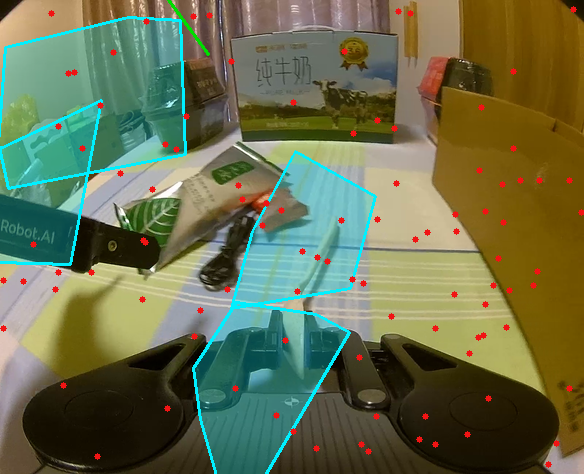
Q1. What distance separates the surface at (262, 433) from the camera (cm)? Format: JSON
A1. {"estimate_cm": 4.6}

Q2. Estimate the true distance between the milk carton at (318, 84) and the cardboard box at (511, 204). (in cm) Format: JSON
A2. {"estimate_cm": 35.3}

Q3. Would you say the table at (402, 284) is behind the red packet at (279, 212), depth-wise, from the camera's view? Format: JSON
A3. {"estimate": false}

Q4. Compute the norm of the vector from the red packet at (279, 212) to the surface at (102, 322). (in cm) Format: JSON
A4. {"estimate_cm": 18.3}

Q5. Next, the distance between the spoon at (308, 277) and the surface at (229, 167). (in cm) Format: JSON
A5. {"estimate_cm": 15.1}

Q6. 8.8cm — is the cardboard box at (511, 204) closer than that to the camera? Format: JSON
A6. {"estimate": false}

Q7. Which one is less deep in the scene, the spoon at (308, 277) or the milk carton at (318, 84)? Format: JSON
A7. {"estimate": "spoon"}

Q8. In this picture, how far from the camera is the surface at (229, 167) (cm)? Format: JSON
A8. {"estimate_cm": 27.3}

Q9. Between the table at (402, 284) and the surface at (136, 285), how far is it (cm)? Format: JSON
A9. {"estimate_cm": 21.7}

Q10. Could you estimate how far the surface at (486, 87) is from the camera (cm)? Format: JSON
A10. {"estimate_cm": 29.0}

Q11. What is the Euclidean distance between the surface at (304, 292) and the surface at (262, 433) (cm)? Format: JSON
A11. {"estimate_cm": 15.1}

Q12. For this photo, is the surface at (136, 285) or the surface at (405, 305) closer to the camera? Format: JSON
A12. {"estimate": "surface at (405, 305)"}

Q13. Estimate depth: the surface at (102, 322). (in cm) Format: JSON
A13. {"estimate_cm": 17.7}

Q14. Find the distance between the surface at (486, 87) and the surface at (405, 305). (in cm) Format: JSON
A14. {"estimate_cm": 39.4}

